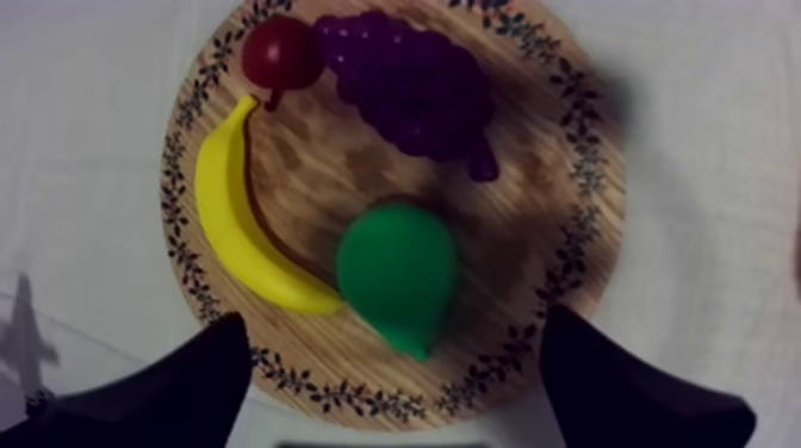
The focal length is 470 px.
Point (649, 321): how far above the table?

Roughly 0.0 cm.

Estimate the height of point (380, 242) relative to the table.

Roughly 5.1 cm.

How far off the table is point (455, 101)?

Roughly 4.7 cm.

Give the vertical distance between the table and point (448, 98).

Roughly 4.8 cm.

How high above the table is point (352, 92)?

Roughly 4.0 cm.

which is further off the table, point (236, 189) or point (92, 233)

Point (236, 189).

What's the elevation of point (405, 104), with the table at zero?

Roughly 4.9 cm.

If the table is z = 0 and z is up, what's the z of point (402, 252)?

Roughly 4.9 cm.

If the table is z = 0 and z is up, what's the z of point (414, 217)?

Roughly 4.2 cm.

